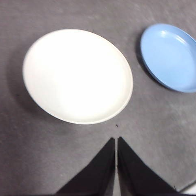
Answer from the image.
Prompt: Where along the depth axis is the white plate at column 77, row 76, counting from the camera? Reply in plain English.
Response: The white plate at column 77, row 76 is at a depth of 36.7 cm.

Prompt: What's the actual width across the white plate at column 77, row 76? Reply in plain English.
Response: The true width of the white plate at column 77, row 76 is 20.2 cm.

